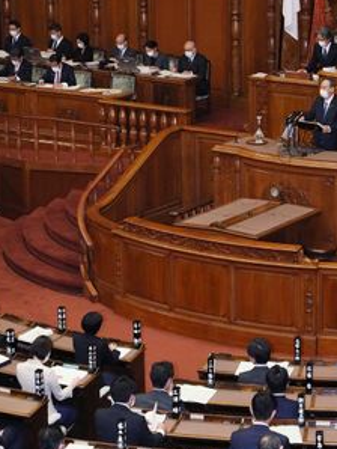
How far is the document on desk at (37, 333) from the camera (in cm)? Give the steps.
Edges: (18, 340), (51, 328)
Physical size ≈ 27.0 cm
Size in the image = √((51 - 18)² + (340 - 328)²) = 35 px
Focal length ≈ 1450 px
Distance = focal length · physical size / size in the image = 1450 · 27.0 / 35 = 1118.6 cm
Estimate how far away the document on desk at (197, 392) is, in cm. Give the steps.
Edges: (179, 387), (216, 391)
Physical size ≈ 25.7 cm
Size in the image = √((216 - 179)² + (391 - 387)²) = 37 px
Distance = focal length · physical size / size in the image = 1450 · 25.7 / 37 = 1007.2 cm
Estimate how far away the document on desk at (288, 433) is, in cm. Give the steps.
Edges: (269, 429), (300, 430)
Physical size ≈ 19.3 cm
Size in the image = √((300 - 269)² + (430 - 429)²) = 31 px
Distance = focal length · physical size / size in the image = 1450 · 19.3 / 31 = 902.7 cm
